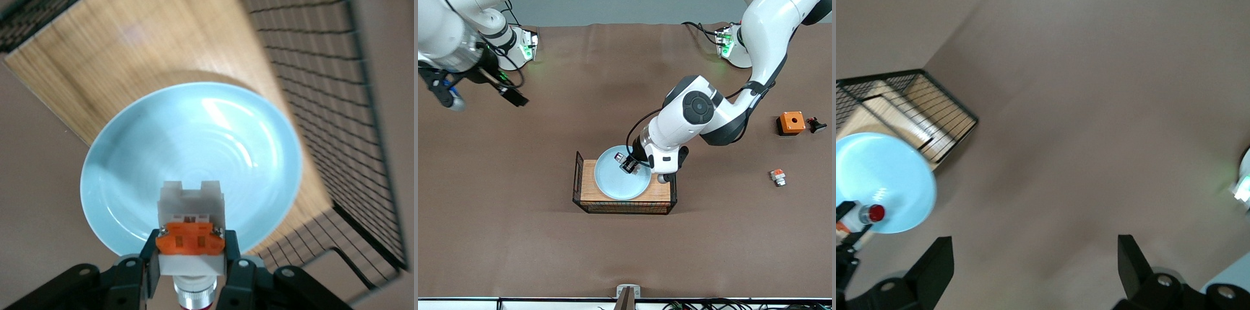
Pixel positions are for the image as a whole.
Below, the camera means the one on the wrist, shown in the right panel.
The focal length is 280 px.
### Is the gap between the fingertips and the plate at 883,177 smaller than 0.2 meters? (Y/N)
N

